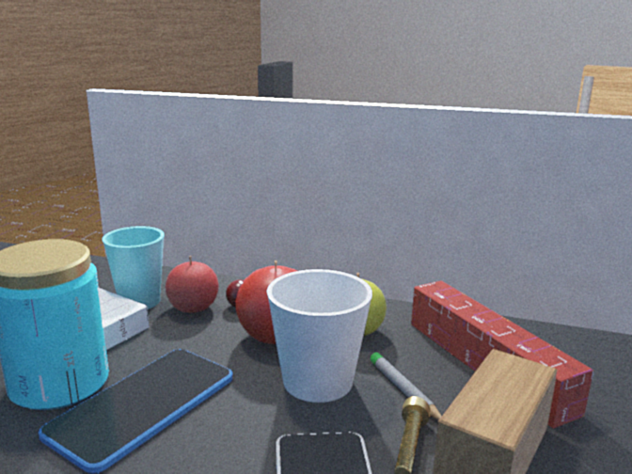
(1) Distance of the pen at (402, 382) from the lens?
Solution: 54.1cm
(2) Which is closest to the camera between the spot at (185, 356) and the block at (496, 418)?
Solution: The block at (496, 418)
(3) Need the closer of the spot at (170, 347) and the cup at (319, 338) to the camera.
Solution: The cup at (319, 338)
